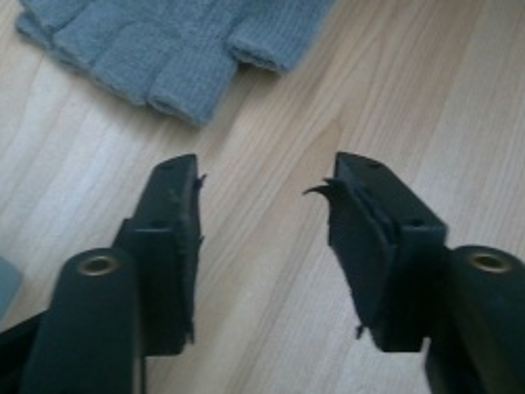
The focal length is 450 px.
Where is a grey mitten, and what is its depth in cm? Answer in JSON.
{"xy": [151, 17], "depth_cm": 19.5}
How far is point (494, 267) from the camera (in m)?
0.07
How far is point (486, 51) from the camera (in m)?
0.21
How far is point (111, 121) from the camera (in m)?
0.18
